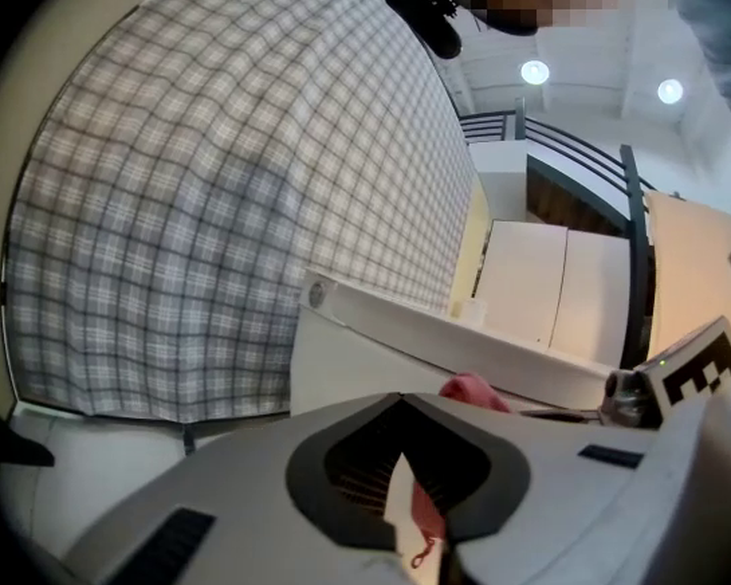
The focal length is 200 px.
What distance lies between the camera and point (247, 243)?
1.401 feet

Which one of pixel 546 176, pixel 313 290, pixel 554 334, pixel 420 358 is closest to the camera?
pixel 420 358

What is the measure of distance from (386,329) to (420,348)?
0.166 ft

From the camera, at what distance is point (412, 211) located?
852 mm

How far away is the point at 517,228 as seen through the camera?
71.71 inches

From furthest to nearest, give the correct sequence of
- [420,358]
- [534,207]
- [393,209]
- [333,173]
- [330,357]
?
[534,207] → [393,209] → [333,173] → [330,357] → [420,358]

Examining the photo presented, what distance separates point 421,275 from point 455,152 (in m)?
0.85

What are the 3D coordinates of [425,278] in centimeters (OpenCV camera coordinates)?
(33.2, -7.9, 108.1)

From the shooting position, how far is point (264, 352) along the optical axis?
49.0 centimetres

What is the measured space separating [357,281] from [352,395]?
45.8 cm

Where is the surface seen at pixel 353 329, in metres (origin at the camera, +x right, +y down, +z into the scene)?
(-0.018, 0.053, 0.289)

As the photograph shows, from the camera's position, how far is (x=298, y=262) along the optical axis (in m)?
0.53

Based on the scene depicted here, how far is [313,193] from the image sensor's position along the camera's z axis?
515 millimetres

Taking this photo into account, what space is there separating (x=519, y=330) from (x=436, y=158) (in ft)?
5.45

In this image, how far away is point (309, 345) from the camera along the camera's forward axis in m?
0.36

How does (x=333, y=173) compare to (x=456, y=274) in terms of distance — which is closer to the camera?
(x=333, y=173)

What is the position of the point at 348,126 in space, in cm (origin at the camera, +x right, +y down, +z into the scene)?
(-6.6, -50.7, 52.6)

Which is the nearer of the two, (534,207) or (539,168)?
(539,168)

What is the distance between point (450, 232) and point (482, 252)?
1097mm

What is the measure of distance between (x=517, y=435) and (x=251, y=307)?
0.52m

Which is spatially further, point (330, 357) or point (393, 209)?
point (393, 209)

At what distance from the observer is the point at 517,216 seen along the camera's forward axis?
249.1cm

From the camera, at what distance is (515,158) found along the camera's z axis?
189.0 centimetres
